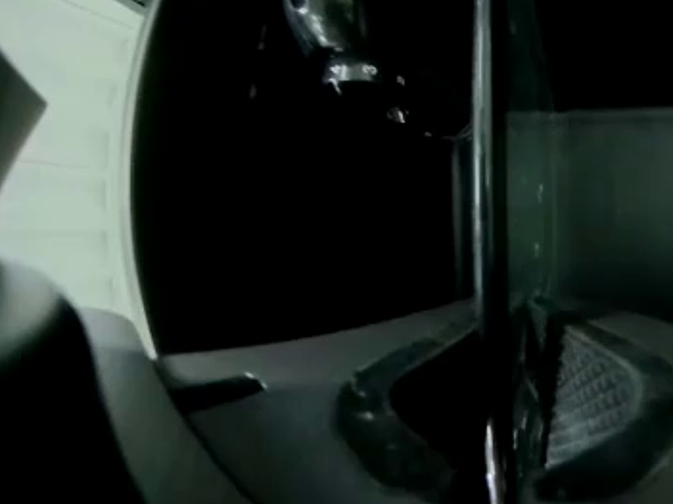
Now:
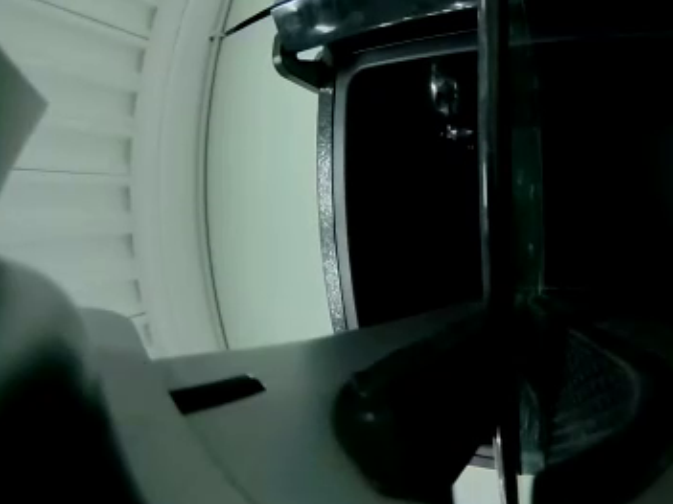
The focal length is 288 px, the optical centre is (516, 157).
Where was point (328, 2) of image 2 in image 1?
moved
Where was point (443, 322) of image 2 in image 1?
on the gripper
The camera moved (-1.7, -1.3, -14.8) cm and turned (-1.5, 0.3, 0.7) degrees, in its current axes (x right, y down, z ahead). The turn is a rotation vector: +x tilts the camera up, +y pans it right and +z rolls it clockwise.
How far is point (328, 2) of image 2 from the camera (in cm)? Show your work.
Match in image 1: it moved, so can't triangulate
Depth ~ 15.6 cm
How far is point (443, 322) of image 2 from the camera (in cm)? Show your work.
Match in image 1: it moves with the camera, so can't triangulate
Depth ~ 8.0 cm
